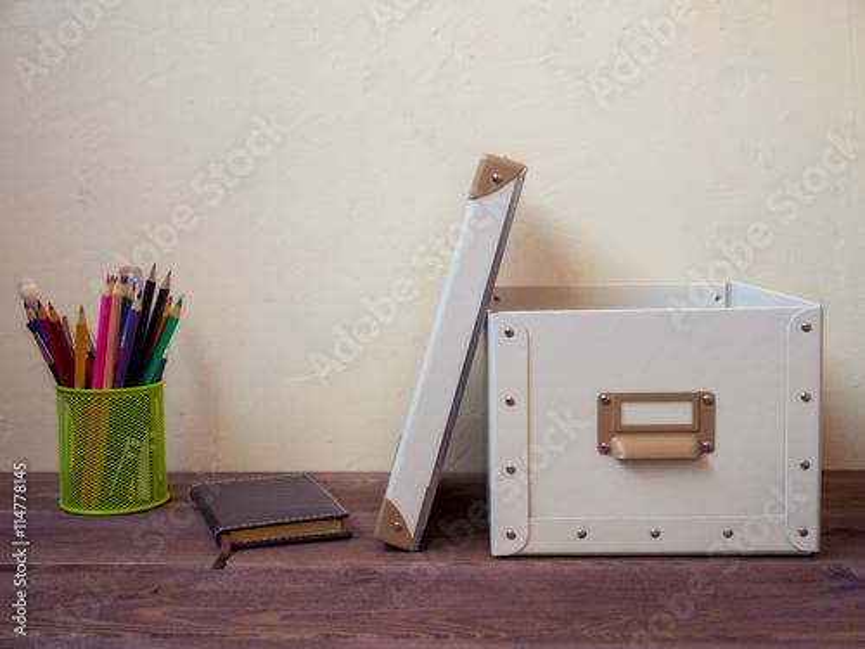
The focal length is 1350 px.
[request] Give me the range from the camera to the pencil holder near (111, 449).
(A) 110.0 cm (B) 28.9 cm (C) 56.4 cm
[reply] A
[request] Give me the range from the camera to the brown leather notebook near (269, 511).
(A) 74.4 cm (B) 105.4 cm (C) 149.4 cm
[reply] B
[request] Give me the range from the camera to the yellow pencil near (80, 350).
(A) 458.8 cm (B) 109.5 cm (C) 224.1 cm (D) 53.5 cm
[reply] B
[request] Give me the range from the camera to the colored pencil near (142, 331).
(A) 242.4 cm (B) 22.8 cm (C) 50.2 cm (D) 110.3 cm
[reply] D
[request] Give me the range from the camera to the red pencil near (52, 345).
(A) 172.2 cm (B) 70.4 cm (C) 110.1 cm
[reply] C
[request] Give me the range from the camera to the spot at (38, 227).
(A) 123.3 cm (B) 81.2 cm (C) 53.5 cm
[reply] A
